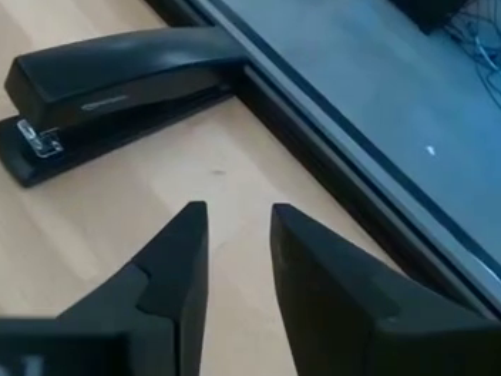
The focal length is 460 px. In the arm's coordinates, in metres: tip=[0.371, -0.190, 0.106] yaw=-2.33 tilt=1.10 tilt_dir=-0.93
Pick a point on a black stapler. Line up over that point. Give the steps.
Black stapler: pixel (115, 97)
Spot straight below the gripper: (127, 369)
Offset right in the picture ≈ -0.026 m
Offset up in the picture ≈ 0.105 m
Picture right, in the arm's axes = (cos(yaw), sin(yaw)) = (cos(-2.33), sin(-2.33)) = (-0.688, -0.725)
Picture up, in the arm's axes = (-sin(yaw), cos(yaw)) = (0.725, -0.688)
Move = offset right × picture right + offset up × picture up = -0.026 × (-0.688, -0.725) + 0.105 × (0.725, -0.688) = (0.094, -0.053) m
Target = tip + move = (0.371, -0.190) + (0.094, -0.053) = (0.465, -0.243) m
Distance to move = √(0.094² + (-0.053)²) = 0.108 m
Lined up before the move (within 0.02 m)? 0.108 ≥ 0.02, so no
